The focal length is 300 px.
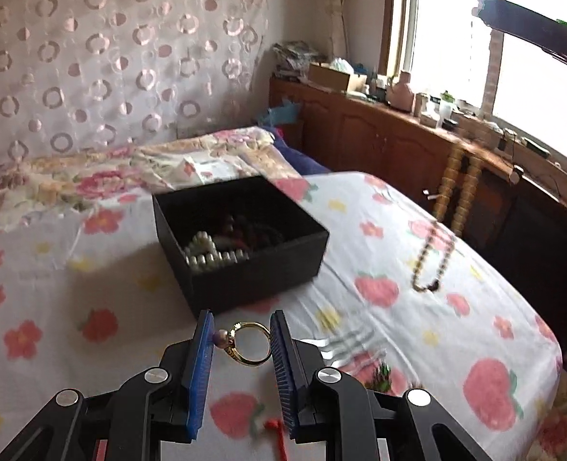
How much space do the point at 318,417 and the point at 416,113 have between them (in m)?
1.784

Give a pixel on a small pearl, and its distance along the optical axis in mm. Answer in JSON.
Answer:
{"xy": [250, 343], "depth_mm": 220}

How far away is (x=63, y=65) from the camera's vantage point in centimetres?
124.3

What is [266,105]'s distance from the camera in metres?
2.232

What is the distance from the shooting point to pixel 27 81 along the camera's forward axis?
1.136 metres

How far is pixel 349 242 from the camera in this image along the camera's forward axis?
352mm

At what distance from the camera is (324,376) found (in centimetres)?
7.5

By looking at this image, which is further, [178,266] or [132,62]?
[132,62]

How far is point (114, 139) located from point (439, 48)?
88.96 inches

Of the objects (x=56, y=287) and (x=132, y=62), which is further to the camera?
(x=132, y=62)

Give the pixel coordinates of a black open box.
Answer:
(244, 249)

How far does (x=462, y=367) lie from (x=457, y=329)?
0.046 m

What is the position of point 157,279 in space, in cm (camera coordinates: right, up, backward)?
(-11.8, -4.6, -25.8)

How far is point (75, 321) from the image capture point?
0.200 meters

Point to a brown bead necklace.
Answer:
(433, 262)

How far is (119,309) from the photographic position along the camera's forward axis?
0.222 m

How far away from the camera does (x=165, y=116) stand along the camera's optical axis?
185.3 cm

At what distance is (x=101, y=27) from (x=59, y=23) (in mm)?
286

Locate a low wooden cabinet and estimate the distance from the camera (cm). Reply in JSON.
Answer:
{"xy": [411, 133], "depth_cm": 132.6}

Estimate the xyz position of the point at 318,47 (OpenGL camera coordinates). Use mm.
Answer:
(322, 1452, -2030)

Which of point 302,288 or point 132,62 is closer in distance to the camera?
point 302,288
